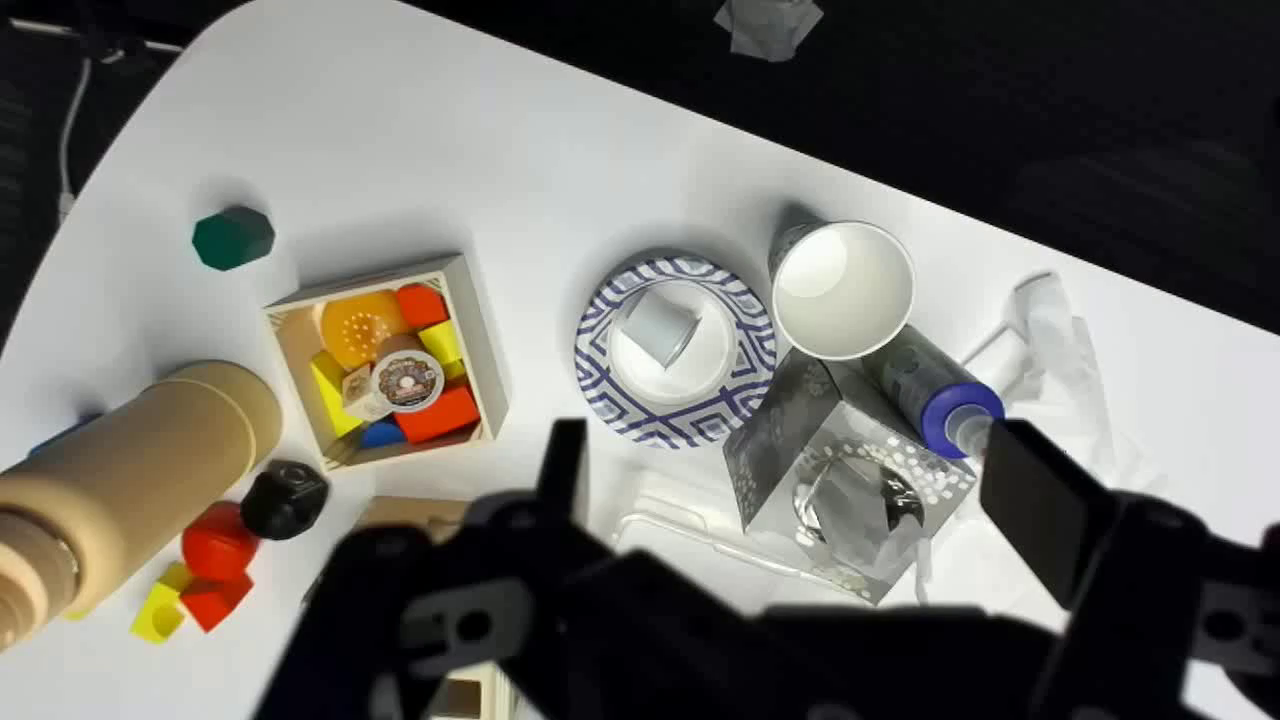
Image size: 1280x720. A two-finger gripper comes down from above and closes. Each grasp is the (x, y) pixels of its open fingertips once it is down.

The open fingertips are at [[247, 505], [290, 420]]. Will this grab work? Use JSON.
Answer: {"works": false, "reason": "slips"}

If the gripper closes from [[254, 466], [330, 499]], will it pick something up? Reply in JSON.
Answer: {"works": false, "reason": "blocked"}

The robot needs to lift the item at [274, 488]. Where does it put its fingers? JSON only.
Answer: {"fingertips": [[297, 546], [316, 458]]}

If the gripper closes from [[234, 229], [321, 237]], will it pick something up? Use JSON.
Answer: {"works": false, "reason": "finger_hits_object"}

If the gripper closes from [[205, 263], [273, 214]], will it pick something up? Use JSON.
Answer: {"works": true}

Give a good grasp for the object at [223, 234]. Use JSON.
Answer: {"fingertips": [[215, 196], [259, 274]]}

